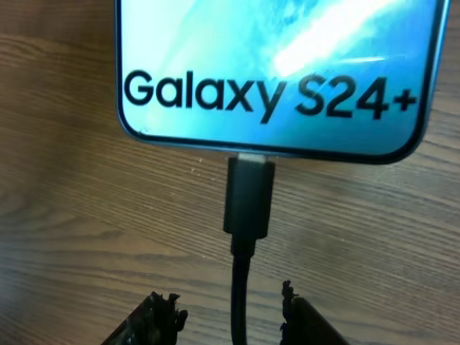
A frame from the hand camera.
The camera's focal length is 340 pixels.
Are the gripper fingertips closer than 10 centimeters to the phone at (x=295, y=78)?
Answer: yes
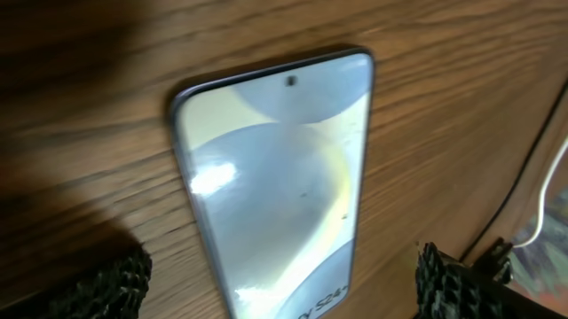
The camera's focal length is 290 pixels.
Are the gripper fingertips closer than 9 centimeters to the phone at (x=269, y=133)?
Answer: yes
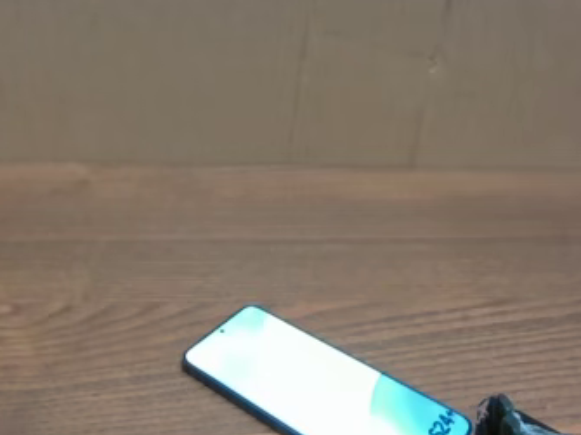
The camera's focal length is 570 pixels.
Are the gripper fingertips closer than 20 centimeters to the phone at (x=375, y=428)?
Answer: no
